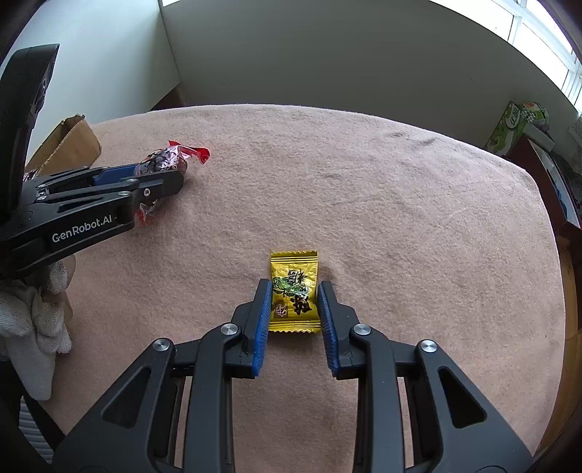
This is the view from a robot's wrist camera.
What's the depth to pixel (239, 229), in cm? 14.7 centimetres
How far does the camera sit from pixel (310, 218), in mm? 149 millimetres
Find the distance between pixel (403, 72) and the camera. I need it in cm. 45.5 centimetres
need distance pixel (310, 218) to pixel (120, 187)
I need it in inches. 4.7 inches
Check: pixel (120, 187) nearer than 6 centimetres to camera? nope
